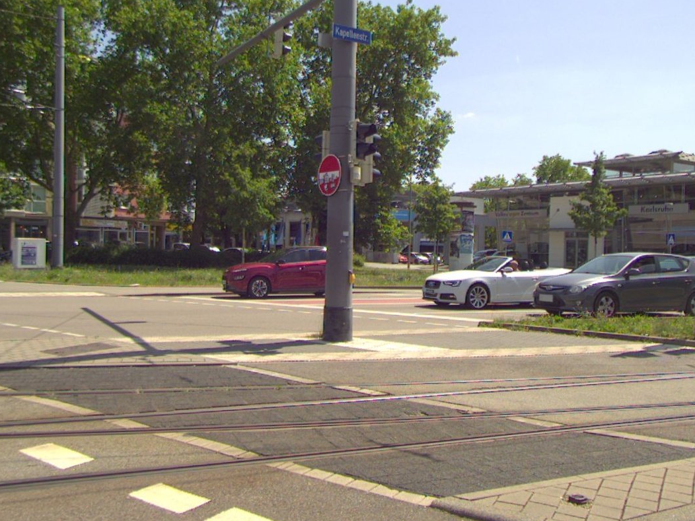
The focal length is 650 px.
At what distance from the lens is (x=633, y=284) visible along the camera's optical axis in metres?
14.7

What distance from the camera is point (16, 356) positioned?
728 centimetres

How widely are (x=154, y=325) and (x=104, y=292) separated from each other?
29.5 ft

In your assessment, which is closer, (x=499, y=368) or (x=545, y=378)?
(x=545, y=378)

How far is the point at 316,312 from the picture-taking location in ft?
44.9

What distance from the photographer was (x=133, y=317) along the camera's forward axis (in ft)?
37.7

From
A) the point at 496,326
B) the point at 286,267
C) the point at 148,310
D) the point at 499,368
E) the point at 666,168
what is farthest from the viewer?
the point at 666,168

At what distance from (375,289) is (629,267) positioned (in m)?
9.42

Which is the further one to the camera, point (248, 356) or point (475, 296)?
point (475, 296)

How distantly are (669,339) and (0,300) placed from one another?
13.9 meters

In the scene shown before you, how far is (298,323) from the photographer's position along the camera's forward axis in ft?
37.3

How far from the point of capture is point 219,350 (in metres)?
8.23

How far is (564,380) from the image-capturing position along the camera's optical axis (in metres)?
7.42

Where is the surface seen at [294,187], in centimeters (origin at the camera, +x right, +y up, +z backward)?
(-323, 428, -3931)

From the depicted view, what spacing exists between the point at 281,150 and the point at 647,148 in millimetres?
39825

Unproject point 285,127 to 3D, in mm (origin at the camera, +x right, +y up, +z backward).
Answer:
(-3938, 8133, -40894)

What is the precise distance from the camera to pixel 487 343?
9679 millimetres

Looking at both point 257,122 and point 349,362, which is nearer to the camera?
point 349,362

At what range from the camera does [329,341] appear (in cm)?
929

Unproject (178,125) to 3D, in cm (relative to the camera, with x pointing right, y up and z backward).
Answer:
(-916, 703, -3458)

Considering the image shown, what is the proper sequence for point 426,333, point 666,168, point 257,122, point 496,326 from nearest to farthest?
1. point 426,333
2. point 496,326
3. point 257,122
4. point 666,168

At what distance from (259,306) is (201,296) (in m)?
3.81

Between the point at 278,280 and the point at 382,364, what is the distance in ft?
40.1
